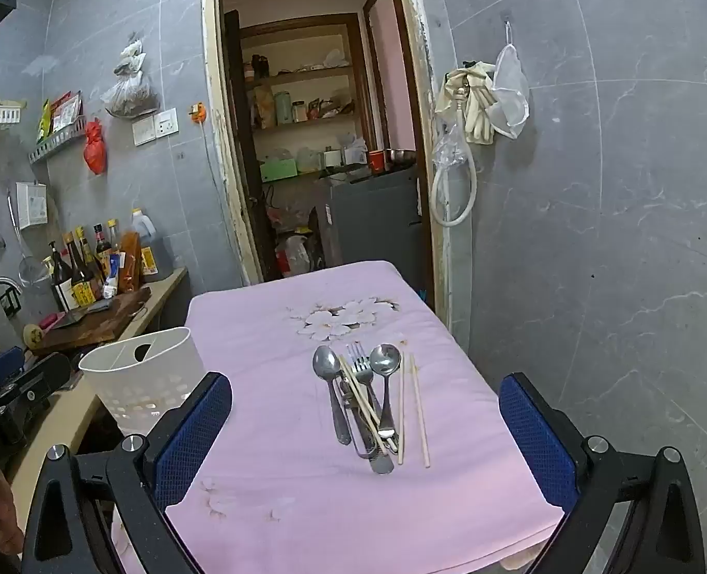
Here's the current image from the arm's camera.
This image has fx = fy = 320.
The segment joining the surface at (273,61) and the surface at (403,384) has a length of 2393 mm.
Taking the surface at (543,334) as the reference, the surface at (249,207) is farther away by 300 mm.
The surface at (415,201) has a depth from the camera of 1488 mm.
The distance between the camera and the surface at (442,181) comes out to 1042 mm.
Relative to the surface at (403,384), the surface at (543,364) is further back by 446 mm.
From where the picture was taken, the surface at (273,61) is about 1851 mm away.
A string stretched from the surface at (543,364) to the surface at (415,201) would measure 966 mm.
